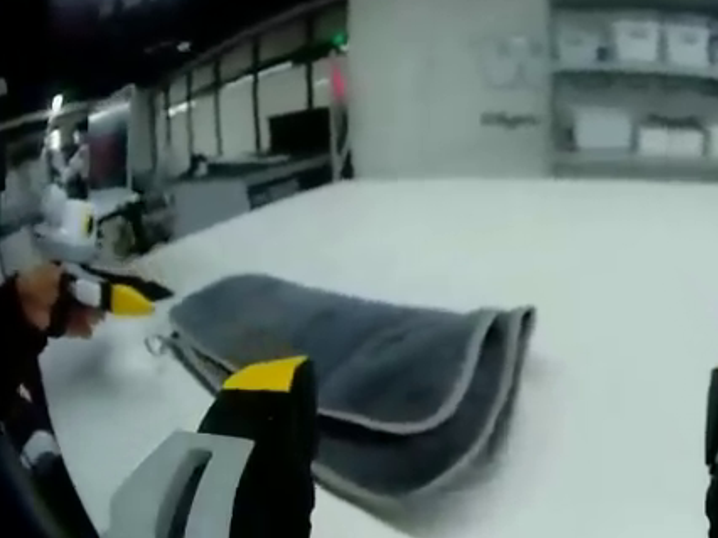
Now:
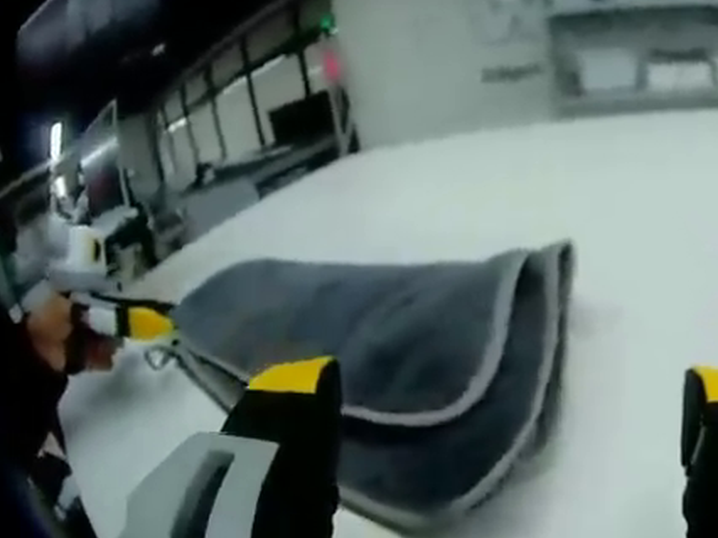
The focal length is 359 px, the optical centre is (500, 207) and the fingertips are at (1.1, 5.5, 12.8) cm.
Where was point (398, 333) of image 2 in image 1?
[389, 362]
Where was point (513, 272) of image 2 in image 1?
[484, 326]
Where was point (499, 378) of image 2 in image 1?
[464, 405]
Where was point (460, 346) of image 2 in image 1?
[438, 378]
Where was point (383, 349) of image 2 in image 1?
[375, 373]
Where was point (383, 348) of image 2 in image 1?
[375, 372]
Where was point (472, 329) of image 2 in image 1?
[448, 367]
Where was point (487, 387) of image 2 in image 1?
[454, 410]
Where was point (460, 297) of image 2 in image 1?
[442, 341]
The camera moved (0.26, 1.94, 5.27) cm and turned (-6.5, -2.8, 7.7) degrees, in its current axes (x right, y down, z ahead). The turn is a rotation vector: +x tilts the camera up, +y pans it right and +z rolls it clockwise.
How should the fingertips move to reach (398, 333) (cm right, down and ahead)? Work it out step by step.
In image 1: (389, 362)
Lens distortion: too large to triangulate
Depth by eye ~ 16.8 cm
Right of the camera ~ -5.1 cm
Down from the camera ~ 6.3 cm
Offset = (right, down, depth) - fingertips = (-5.1, 6.3, 16.8) - (1.1, 5.5, 12.8) = (-6.2, 0.8, 4.0) cm
If I closed now, would that point be between the fingertips? no
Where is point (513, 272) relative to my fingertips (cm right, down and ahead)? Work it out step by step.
In image 1: (484, 326)
Lens distortion: too large to triangulate
Depth by eye ~ 20.0 cm
Right of the camera = (x - centre x) * depth / focal length = (513 - 500) * 20.0 / 359 = 0.7 cm
Down from the camera = (y - centre y) * depth / focal length = (272 - 207) * 20.0 / 359 = 3.6 cm
Offset = (right, down, depth) - fingertips = (0.7, 3.6, 20.0) - (1.1, 5.5, 12.8) = (-0.4, -1.9, 7.2) cm
If I closed now, would that point be between the fingertips? no
